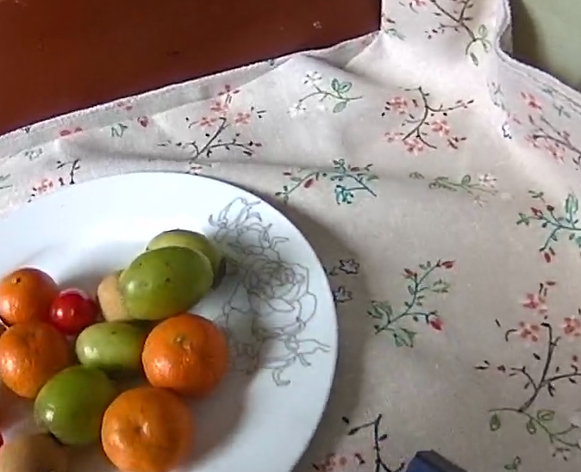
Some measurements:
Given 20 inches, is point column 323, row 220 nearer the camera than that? yep
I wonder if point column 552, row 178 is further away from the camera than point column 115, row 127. nope
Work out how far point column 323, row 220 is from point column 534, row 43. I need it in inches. 5.3 inches
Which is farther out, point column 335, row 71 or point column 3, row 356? point column 335, row 71
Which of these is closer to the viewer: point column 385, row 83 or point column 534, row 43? point column 534, row 43
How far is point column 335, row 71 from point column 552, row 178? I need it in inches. 5.5 inches
